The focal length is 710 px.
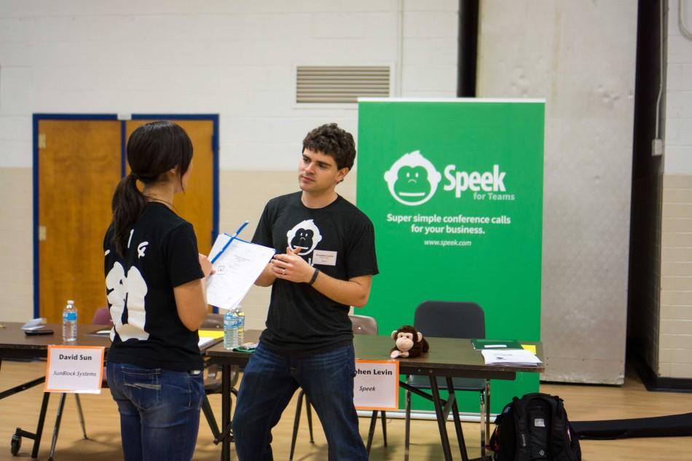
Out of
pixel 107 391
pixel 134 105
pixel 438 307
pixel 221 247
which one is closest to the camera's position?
pixel 221 247

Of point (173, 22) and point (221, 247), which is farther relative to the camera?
point (173, 22)

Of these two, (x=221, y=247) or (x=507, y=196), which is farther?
(x=507, y=196)

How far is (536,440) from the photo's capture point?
338cm

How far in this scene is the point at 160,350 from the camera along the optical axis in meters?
1.75

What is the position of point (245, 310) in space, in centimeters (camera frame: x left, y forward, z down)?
(84, 594, 67)

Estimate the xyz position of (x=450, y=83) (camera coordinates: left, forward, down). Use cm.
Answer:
(-84, 567, -118)

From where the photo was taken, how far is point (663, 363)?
5.47 metres

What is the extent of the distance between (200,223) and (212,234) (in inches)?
5.3

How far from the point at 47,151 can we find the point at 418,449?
411cm

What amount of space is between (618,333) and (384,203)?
7.83 ft

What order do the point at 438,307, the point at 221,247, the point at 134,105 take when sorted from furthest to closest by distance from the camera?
the point at 134,105 > the point at 438,307 > the point at 221,247

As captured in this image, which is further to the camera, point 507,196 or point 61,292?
point 61,292

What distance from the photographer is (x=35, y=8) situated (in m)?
6.07

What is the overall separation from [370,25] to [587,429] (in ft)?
11.2

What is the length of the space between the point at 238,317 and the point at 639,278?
15.8 ft

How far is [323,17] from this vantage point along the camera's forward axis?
5758 millimetres

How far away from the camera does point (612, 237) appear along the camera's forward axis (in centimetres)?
560

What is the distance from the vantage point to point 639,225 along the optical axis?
6.88 m

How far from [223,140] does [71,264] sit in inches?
67.7

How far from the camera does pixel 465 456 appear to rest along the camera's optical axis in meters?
3.41

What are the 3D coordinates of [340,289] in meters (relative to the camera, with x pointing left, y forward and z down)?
(0.02, 2.31, 0.19)

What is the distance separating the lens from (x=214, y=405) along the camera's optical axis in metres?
4.90
